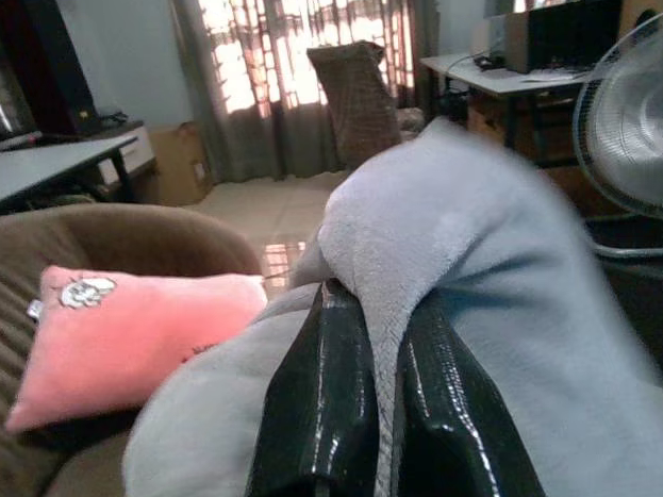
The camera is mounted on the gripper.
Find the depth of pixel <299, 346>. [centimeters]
Approx. 6.9 centimeters
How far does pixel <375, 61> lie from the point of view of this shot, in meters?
Approx. 1.404 meters
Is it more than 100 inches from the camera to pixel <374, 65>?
No
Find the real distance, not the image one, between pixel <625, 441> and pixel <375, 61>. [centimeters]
Approx. 146.6 centimeters
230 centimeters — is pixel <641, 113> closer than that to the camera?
Yes
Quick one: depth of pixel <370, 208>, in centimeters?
Approx. 9.6 centimeters
